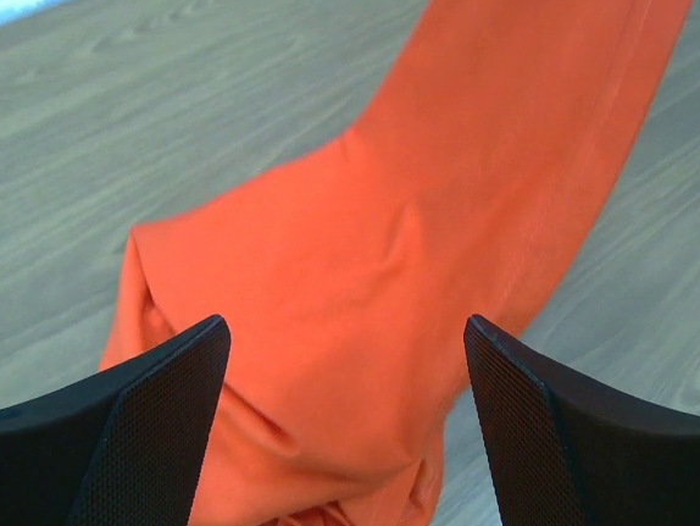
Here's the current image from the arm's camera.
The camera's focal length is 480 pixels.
As far as I can tell, the surface at column 206, row 190 is 13 in from the camera.
In the real scene, the surface at column 650, row 181 and the surface at column 311, row 149 are separated by 10 in, point to point.
From where the picture was taken, the surface at column 137, row 343 is about 10 in away.
The depth at the surface at column 311, row 149 is 14 in.
The camera's distance to the surface at column 606, row 339 comes out to 11 in.
From where the picture was taken, the surface at column 312, row 25 is about 15 in away.
